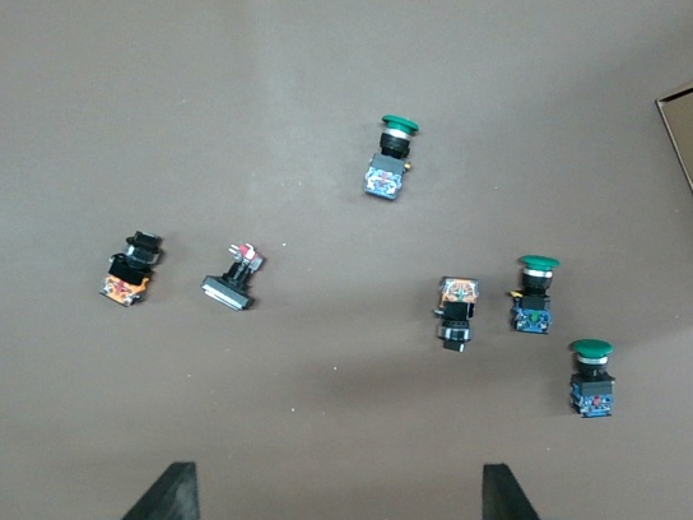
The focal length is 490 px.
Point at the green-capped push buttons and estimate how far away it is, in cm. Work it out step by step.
Position in the image: (538, 296)
Edges: (527, 331), (537, 257)
Size in the image = √((537 - 527)² + (331 - 257)²) = 75 px
Physical size ≈ 7.7 cm
Depth = focal length · physical size / size in the image = 490 · 7.7 / 75 = 50.3 cm
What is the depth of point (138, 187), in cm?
51.8
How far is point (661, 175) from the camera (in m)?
0.507
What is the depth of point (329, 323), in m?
0.535
